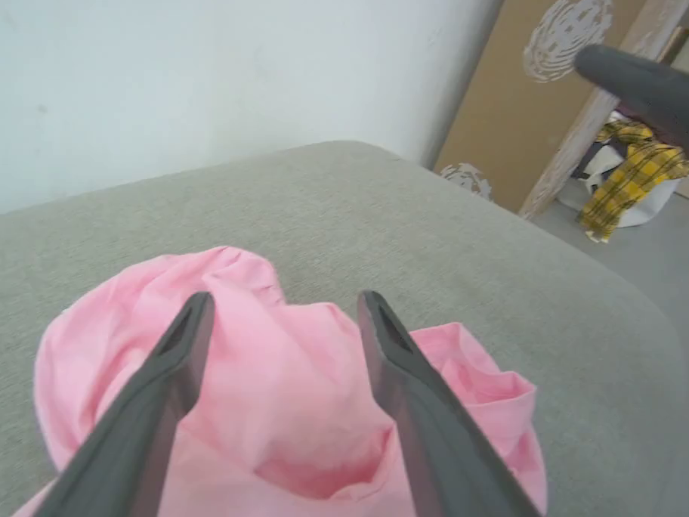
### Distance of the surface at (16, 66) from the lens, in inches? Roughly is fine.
That's 13 inches.

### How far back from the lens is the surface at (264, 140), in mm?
The camera is 644 millimetres from the surface at (264, 140).

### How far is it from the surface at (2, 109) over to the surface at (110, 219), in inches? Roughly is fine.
roughly 8 inches

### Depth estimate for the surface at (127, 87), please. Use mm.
Depth: 427 millimetres.

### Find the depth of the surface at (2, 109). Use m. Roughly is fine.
Around 0.34 metres.

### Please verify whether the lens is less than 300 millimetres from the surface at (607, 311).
No.

